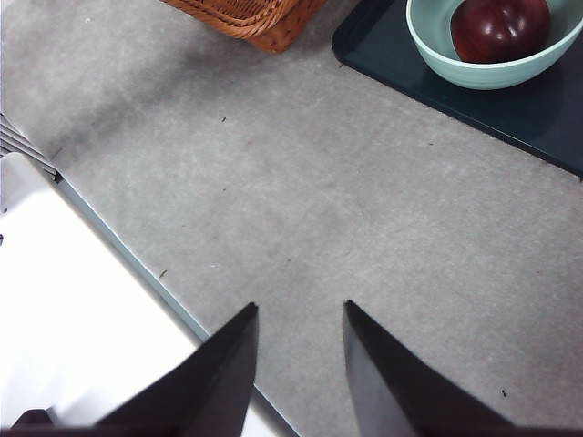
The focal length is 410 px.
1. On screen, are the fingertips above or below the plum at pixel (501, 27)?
In the frame, the fingertips are below the plum at pixel (501, 27).
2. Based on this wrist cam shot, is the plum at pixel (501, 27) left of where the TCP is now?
no
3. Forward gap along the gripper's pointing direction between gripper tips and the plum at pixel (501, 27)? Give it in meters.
Around 0.198 m forward.
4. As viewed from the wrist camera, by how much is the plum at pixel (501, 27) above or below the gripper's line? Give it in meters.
Target offset 0.091 m up.
